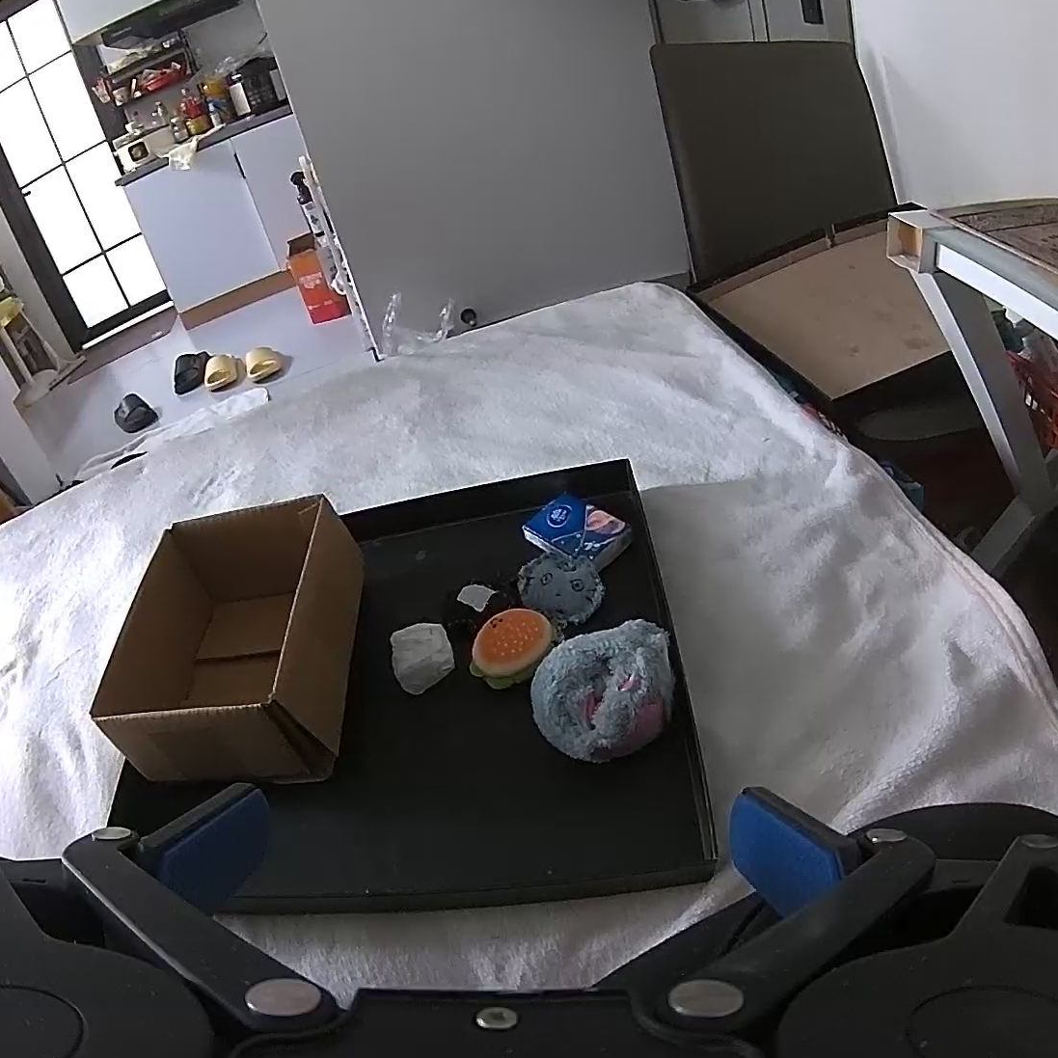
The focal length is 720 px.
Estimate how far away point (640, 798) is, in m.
0.390
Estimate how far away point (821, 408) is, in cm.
58.3
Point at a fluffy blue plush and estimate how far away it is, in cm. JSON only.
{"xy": [604, 691], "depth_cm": 39.3}
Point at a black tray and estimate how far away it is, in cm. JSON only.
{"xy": [478, 830], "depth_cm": 40.2}
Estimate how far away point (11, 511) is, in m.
1.228
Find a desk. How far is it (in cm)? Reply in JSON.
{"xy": [1057, 290], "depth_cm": 29.5}
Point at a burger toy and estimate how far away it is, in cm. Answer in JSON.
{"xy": [512, 647], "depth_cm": 45.6}
